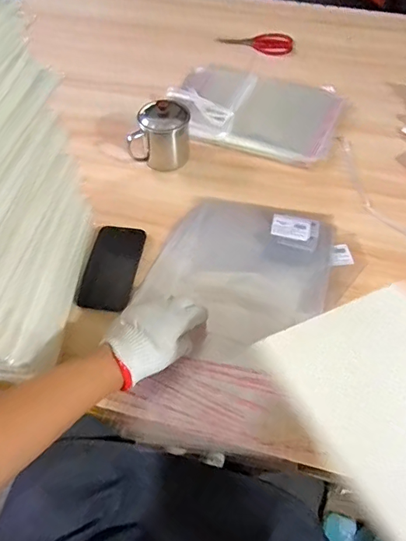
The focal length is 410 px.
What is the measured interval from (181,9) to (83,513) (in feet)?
3.622

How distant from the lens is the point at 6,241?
0.391m

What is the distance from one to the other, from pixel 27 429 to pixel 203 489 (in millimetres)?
281

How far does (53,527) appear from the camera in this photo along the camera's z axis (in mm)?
502

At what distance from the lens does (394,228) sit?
683mm

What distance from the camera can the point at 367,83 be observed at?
925 mm

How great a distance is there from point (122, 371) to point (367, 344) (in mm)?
264

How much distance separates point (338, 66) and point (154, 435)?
2.914 feet

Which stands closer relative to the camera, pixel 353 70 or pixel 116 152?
pixel 116 152

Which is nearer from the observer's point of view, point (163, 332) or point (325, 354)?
point (325, 354)

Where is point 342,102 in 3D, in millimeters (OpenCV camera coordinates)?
(292, -352, 871)

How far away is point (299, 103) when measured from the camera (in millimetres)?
864

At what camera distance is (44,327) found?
1.643ft

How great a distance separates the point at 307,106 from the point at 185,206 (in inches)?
14.22

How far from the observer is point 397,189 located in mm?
731

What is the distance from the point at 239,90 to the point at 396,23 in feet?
1.769

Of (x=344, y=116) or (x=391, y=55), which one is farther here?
(x=391, y=55)

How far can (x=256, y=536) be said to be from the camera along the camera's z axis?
20.06 inches

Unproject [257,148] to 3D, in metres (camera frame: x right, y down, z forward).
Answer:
(0.103, -0.229, 0.781)

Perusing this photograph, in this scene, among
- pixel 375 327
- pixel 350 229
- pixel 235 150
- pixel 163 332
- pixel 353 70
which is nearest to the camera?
pixel 375 327

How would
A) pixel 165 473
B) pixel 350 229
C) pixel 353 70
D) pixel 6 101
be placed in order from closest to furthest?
1. pixel 6 101
2. pixel 165 473
3. pixel 350 229
4. pixel 353 70

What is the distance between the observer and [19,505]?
51.7 centimetres

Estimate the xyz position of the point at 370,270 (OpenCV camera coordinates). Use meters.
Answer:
(0.256, 0.000, 0.635)
